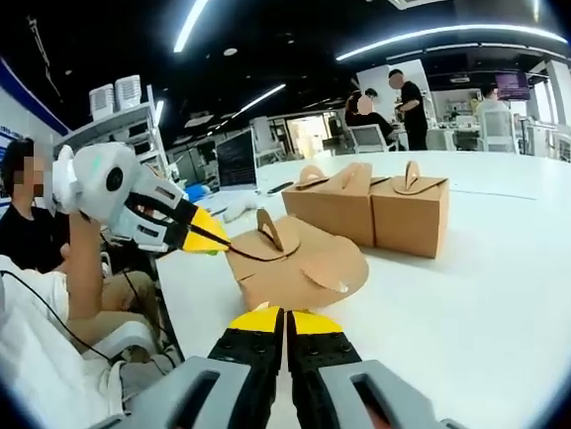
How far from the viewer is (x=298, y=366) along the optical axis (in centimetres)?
6.1

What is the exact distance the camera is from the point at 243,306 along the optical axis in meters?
0.244

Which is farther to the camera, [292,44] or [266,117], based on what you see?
[266,117]

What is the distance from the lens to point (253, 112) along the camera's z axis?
517.7 centimetres

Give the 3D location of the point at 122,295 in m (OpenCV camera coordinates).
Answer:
(-0.767, 0.387, 0.699)

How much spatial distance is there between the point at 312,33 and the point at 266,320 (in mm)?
3926

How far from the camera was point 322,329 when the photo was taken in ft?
0.281

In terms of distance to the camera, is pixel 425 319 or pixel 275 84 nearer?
pixel 425 319

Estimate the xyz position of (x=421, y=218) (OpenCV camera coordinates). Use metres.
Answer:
(0.164, 0.005, 0.213)

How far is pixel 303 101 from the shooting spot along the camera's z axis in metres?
4.999

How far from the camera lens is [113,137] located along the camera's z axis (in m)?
2.356

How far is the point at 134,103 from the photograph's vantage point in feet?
5.224

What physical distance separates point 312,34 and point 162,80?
2.721 metres

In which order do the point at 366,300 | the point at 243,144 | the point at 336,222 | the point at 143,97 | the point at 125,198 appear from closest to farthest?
the point at 125,198 < the point at 366,300 < the point at 336,222 < the point at 243,144 < the point at 143,97

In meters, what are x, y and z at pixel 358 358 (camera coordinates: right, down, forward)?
(0.028, 0.055, 0.062)

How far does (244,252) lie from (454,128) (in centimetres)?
329.7

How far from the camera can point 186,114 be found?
441.2 cm

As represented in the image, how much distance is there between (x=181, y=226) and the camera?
0.194 meters

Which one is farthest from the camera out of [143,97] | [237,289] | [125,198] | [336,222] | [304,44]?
[304,44]

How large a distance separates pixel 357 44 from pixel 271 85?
2310 millimetres

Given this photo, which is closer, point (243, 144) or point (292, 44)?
point (243, 144)

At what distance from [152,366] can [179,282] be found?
0.590ft

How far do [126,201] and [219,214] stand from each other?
50.8 cm
